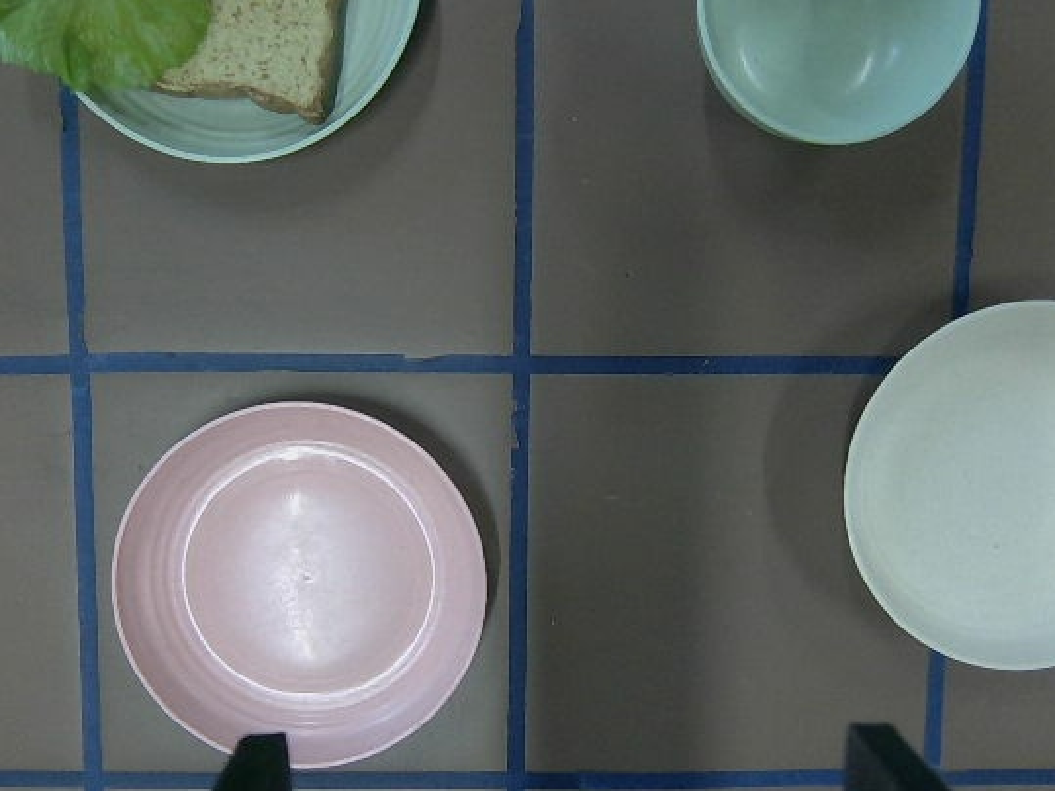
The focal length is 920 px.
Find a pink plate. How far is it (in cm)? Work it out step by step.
Pixel: (300, 582)
Endpoints: (115, 539), (483, 626)
Span in pixels = sqrt((483 - 115)^2 + (626 - 539)^2) = 378 px
Actual span: about 20.8 cm
Distance from the camera = focal length * actual span / span in pixels = 920 * 20.8 / 378 = 50.6 cm
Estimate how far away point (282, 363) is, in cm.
50.5
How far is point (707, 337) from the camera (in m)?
0.505
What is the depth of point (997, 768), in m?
0.539
